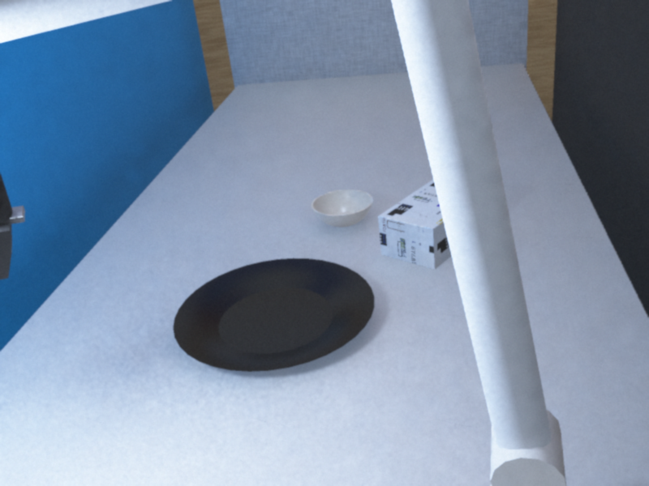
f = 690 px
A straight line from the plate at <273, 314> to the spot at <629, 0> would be 82.7 centimetres long.
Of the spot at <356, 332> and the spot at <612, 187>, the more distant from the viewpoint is the spot at <612, 187>.
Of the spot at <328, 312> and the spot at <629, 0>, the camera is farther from the spot at <629, 0>.
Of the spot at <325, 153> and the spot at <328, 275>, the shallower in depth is the spot at <328, 275>.
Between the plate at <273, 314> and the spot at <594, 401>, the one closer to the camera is the spot at <594, 401>.
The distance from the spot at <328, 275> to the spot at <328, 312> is 7.9 centimetres.
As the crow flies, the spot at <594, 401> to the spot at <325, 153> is 87.4 centimetres.
